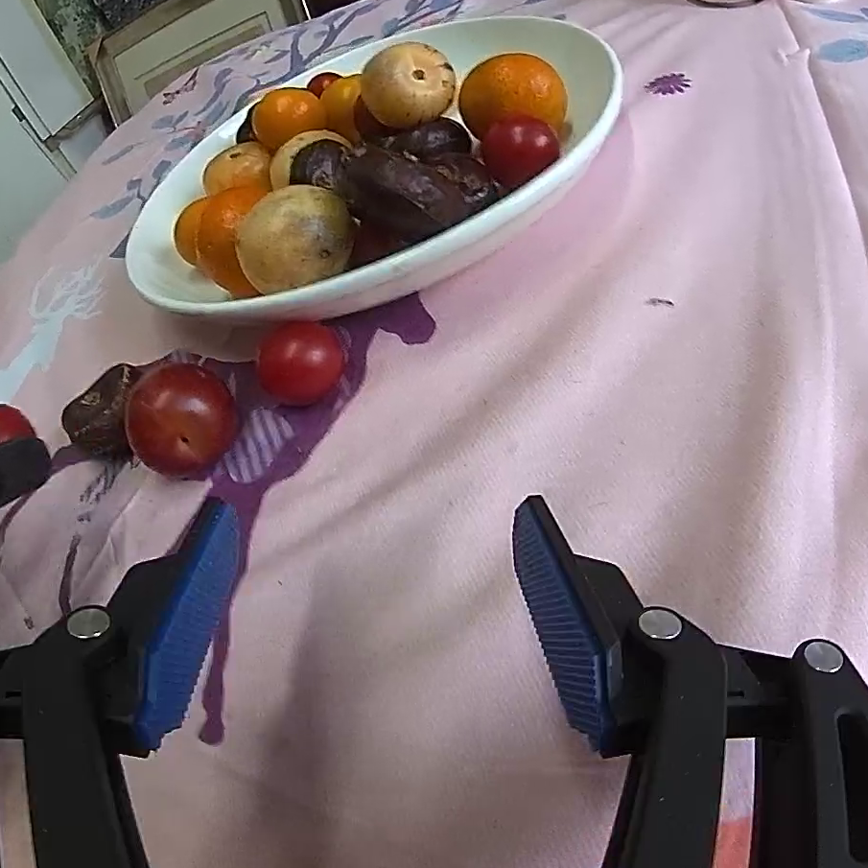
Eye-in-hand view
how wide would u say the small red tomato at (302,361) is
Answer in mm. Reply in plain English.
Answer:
I'd estimate 30 mm.
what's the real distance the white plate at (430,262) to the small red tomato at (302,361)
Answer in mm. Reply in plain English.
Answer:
Somewhere around 54 mm.
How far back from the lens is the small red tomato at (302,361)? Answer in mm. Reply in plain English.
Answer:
Its depth is about 196 mm.
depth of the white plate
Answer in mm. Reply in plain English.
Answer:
That's 180 mm.
